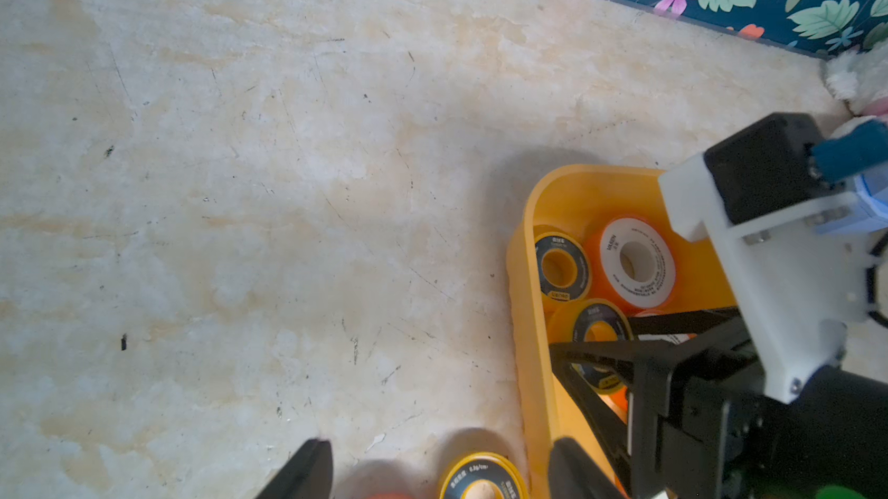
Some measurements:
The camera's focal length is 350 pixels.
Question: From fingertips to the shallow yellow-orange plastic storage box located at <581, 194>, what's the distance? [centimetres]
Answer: 20.9 centimetres

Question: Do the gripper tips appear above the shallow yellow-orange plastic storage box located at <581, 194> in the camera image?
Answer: no

